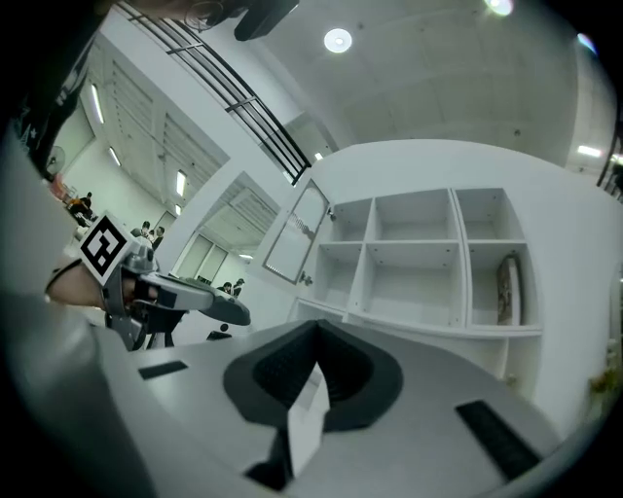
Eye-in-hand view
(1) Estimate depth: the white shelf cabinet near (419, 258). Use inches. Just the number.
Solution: 23.7
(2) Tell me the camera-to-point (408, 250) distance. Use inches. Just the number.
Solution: 23.2
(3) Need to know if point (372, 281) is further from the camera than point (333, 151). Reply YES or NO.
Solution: NO
